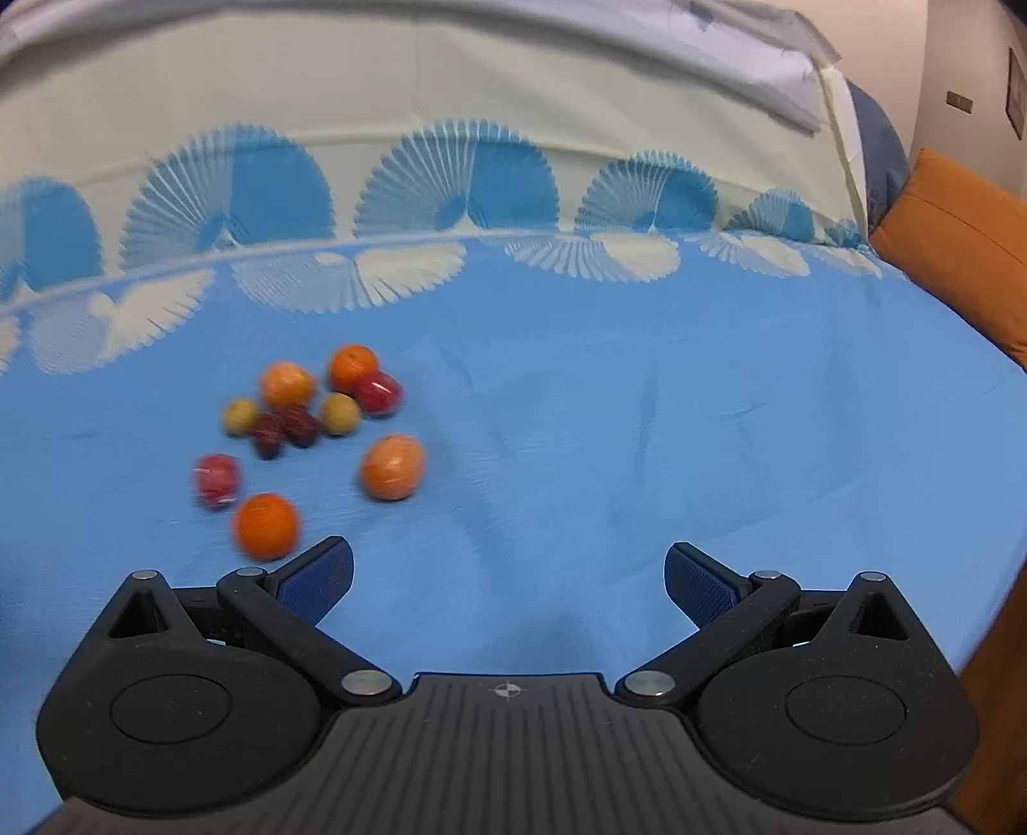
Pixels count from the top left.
**Question:** Someone behind the camera is looking at the pale orange fruit @ (393, 467). Which way should they turn their head to see the wrapped red apple, left or right?
**Answer:** left

**Question:** Name the side of the wrapped red apple where the pale orange fruit @ (393, 467) isn't, left or right.
**Answer:** left

